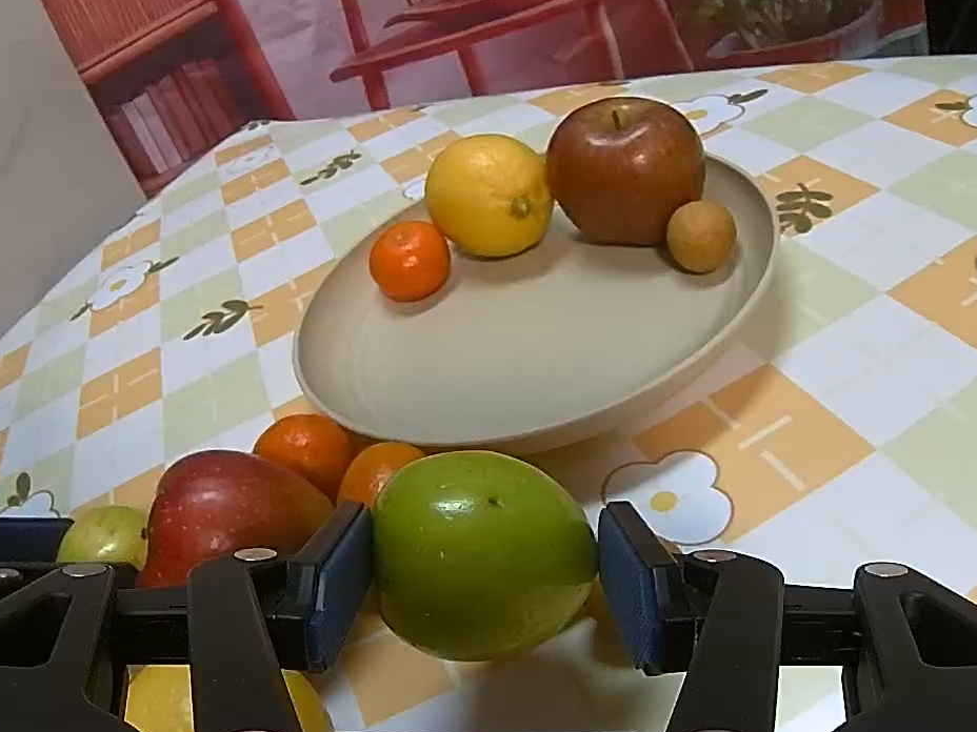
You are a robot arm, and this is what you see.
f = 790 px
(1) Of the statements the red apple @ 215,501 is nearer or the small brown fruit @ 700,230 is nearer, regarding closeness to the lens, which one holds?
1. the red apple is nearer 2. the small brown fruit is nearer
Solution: 1
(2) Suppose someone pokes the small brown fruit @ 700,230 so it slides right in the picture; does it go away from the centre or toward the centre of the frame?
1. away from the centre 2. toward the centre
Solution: 1
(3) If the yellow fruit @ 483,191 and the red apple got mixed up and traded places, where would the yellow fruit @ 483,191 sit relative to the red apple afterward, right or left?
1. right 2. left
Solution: 2
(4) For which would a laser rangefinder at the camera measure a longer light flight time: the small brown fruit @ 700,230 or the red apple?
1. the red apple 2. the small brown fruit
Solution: 2
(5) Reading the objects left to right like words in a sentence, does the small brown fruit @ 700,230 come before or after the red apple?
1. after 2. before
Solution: 1
